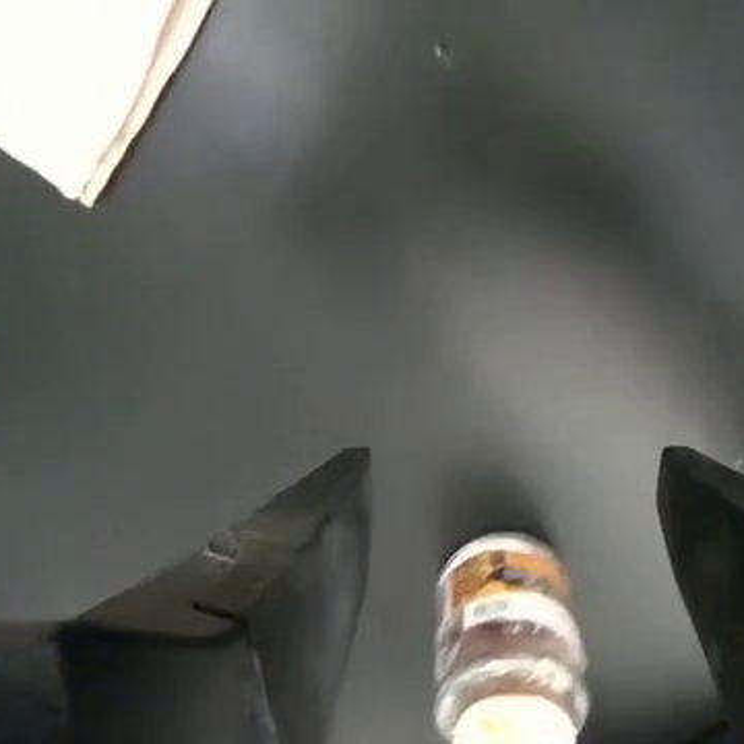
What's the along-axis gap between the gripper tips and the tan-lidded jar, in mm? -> About 36 mm, forward only.
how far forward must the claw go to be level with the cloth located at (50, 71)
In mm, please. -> The cloth is 72 mm ahead.
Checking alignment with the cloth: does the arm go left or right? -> Confirmed: left.
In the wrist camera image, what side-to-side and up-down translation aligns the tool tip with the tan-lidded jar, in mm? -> Adjust 0 mm to the left and 71 mm down.
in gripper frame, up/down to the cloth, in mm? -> It's 65 mm up.
